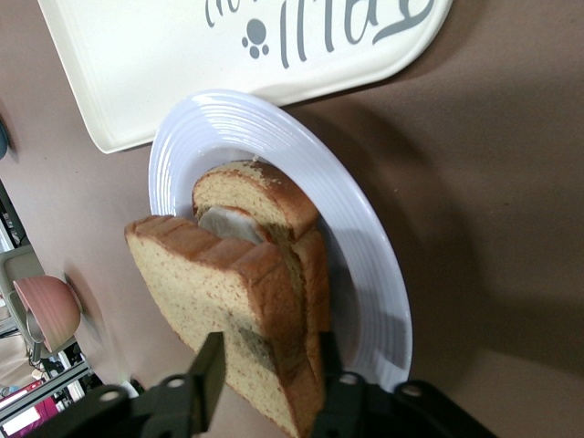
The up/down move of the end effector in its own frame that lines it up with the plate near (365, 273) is 3.7 centimetres up.
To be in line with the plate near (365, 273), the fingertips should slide 4.2 centimetres to the right.
